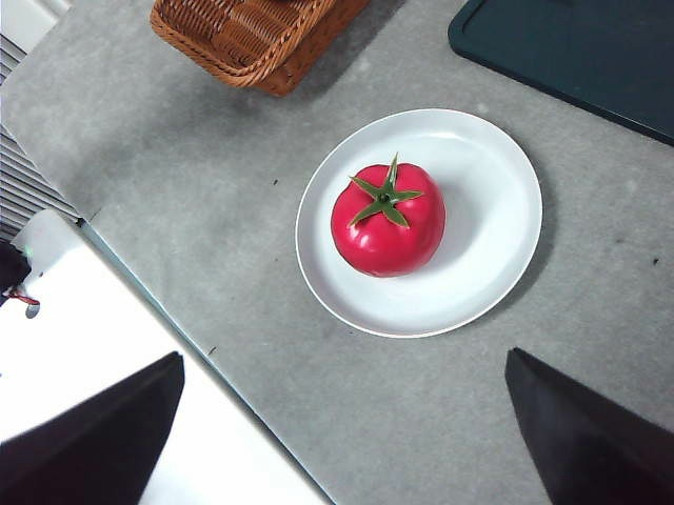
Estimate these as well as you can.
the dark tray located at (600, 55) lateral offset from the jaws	right 19 centimetres
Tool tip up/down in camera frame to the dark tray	up
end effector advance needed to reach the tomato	19 centimetres
